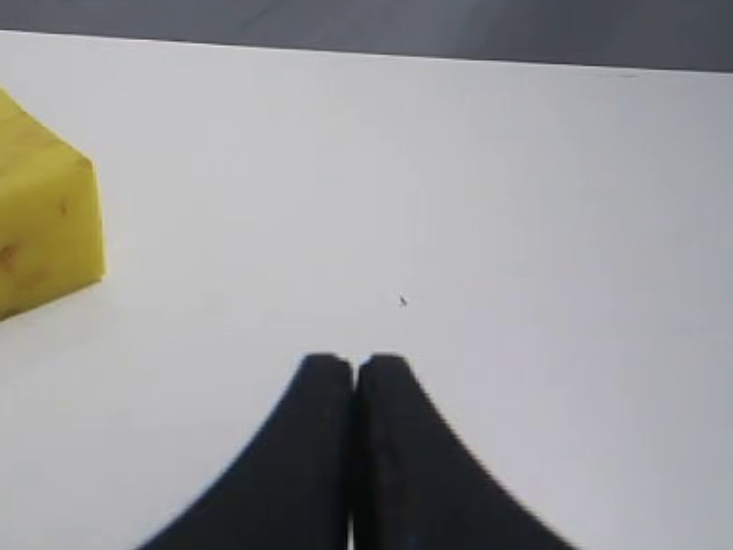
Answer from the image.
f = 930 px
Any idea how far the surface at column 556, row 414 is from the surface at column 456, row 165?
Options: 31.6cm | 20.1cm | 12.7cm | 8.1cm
20.1cm
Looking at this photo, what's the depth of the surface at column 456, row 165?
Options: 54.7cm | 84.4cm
54.7cm
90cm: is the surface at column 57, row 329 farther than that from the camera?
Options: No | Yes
No
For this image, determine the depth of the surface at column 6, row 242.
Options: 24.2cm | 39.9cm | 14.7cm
39.9cm
